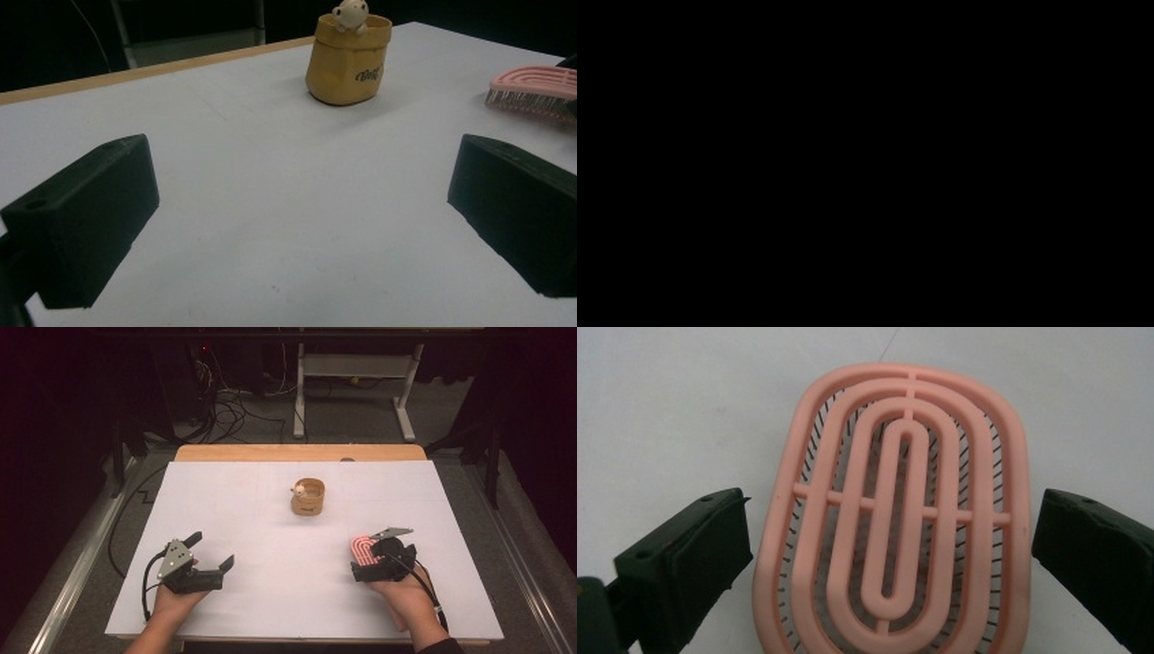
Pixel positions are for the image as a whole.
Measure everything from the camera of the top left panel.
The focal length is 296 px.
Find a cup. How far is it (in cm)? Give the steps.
Pixel: (347, 61)
Endpoints: (313, 45), (383, 60)
Size in the image = √((383 − 313)² + (60 − 45)²) = 72 px
Real size ≈ 7.4 cm
Distance = focal length × real size / size in the image = 296 × 7.4 / 72 = 30.4 cm
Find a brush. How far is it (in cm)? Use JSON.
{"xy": [534, 91], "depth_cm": 28.9}
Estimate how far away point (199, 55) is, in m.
1.678
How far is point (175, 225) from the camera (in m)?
0.183
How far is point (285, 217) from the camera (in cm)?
19.0
